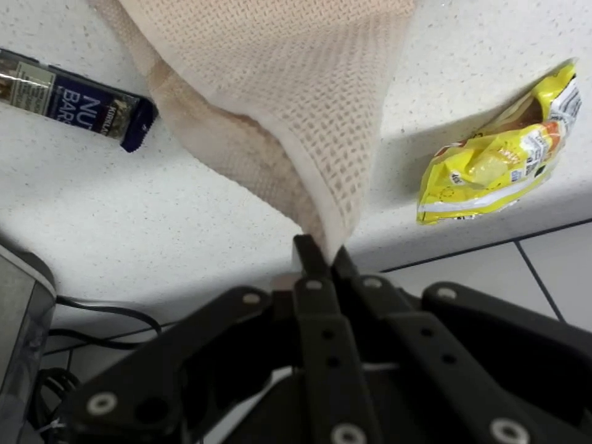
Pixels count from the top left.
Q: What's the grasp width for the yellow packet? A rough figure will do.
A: 0.06 metres
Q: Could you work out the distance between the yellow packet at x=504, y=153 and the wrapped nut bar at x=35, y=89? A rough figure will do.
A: 0.33 metres
